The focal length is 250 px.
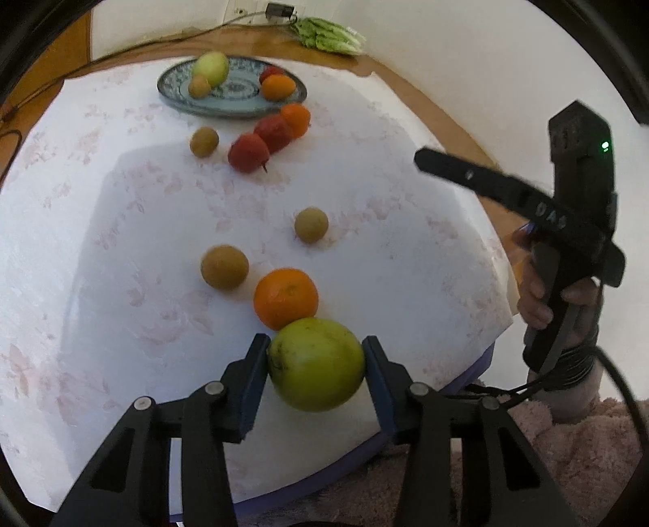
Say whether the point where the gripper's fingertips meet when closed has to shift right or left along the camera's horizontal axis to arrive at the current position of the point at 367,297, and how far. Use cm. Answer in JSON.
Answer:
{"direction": "right", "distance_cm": 3.9}

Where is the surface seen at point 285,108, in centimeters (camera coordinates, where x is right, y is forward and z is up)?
(-2.5, 18.8, 15.4)

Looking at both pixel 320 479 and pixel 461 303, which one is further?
pixel 461 303

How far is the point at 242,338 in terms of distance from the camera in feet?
0.438

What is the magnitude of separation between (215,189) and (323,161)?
4.19 inches

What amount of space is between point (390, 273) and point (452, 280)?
8.2cm

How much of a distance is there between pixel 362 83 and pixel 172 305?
47.4cm

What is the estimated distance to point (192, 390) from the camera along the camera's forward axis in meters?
0.111

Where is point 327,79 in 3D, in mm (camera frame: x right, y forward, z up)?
(23, 311, 322)

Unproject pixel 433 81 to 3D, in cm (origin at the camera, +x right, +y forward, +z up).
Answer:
(35.5, 49.9, 58.0)

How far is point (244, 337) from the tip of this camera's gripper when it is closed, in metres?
0.039

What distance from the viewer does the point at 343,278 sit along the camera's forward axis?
0.175 m

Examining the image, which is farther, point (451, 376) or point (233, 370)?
point (451, 376)

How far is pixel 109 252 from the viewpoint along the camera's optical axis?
0.118m

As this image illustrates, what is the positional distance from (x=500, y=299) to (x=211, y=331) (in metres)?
0.316

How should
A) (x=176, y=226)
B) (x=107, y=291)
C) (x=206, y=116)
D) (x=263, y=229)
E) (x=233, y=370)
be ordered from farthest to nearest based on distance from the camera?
(x=206, y=116) > (x=263, y=229) > (x=176, y=226) > (x=107, y=291) > (x=233, y=370)

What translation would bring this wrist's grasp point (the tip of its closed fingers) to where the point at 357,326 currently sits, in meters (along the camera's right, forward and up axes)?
(0.030, 0.034, 0.001)

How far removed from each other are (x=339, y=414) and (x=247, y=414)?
0.084 metres

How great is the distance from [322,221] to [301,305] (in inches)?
2.64

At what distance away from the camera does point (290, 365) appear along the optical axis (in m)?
0.094

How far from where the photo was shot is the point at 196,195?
0.156m

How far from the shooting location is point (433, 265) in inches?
8.55

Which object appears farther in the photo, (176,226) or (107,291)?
(176,226)

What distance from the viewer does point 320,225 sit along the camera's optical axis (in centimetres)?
16.3

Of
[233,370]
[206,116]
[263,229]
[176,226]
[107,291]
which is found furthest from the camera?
[206,116]

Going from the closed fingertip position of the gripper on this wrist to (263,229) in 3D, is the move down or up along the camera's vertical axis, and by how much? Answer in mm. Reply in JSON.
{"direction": "up", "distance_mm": 67}

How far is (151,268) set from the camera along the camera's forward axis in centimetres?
12.6
